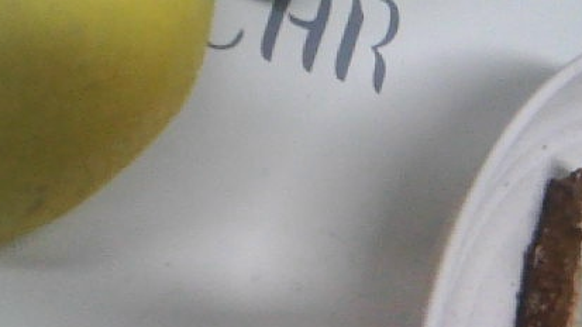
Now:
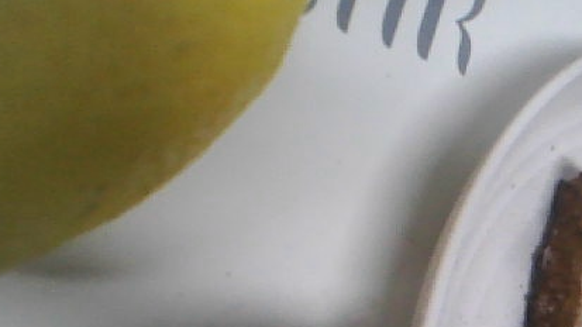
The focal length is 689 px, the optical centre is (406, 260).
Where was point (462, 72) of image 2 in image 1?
[378, 90]
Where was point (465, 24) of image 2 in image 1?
[380, 49]
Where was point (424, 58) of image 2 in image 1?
[342, 79]
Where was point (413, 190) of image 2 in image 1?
[333, 192]
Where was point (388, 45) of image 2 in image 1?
[308, 70]
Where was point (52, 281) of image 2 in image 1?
[17, 270]
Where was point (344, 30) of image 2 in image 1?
[268, 59]
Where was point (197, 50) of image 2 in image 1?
[107, 86]
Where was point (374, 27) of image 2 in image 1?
[295, 55]
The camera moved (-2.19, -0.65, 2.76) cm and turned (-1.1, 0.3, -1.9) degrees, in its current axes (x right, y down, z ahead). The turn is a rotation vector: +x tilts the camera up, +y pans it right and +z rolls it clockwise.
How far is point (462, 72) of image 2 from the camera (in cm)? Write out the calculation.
Same point in image 1: (378, 90)
Lens distortion: small
Corrected for the turn = (378, 90) rotated by (1.1, -0.3, 1.9) degrees = (380, 75)
Parallax in x = 380 − 462 = -82 px
Pixels from centre = 380 − 406 = -26 px
Depth = (focal length × move right − pixels from centre × move ahead) / parallax = (689 × (-2.19) − (-26) × 2.76) / (-82) = (-1508.91 − (-71.76)) / (-82) = -1437.15 / (-82) = 17.5 cm
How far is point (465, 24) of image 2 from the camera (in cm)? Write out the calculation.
Same point in image 1: (380, 49)
Lens distortion: small
Corrected for the turn = (380, 49) rotated by (1.1, -0.3, 1.9) degrees = (383, 34)
Parallax in x = 383 − 465 = -82 px
Pixels from centre = 383 − 406 = -23 px
Depth = (focal length × move right − pixels from centre × move ahead) / parallax = (689 × (-2.19) − (-23) × 2.76) / (-82) = (-1508.91 − (-63.48)) / (-82) = -1445.43 / (-82) = 17.6 cm
